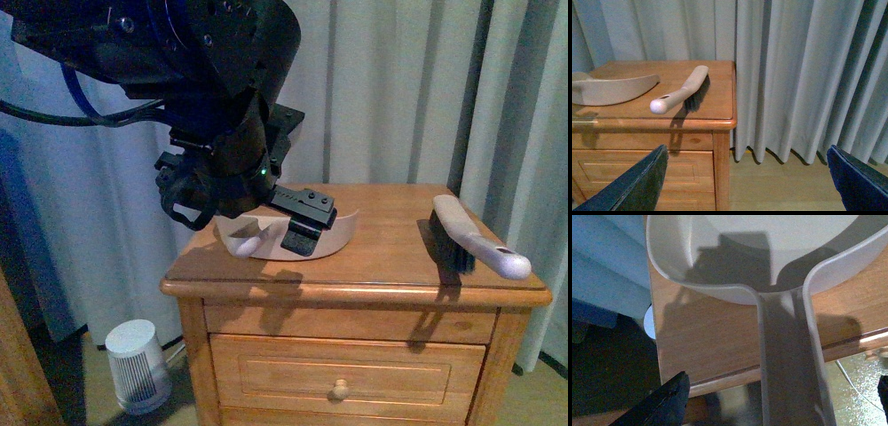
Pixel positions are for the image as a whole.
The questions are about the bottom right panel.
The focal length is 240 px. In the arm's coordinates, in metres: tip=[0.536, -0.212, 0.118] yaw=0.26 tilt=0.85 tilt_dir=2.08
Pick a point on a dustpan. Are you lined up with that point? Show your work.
Dustpan: at (750, 227)
Spot straight below the gripper: (800, 391)
Gap right in the picture ~ -0.043 m
Gap up in the picture ~ 0.151 m
Picture right, in the arm's axes = (cos(yaw), sin(yaw)) = (cos(0.26), sin(0.26)) = (0.966, 0.257)
Picture up, in the arm's axes = (-sin(yaw), cos(yaw)) = (-0.257, 0.966)
Move = gap right * picture right + gap up * picture up = -0.043 * (0.966, 0.257) + 0.151 * (-0.257, 0.966) = (-0.080, 0.135) m
Target = tip + move = (0.536, -0.212) + (-0.080, 0.135) = (0.456, -0.077) m
Distance to move = sqrt((-0.080)**2 + 0.135**2) = 0.157 m
Lined up (within 0.02 m)? 0.157 >= 0.02, so no
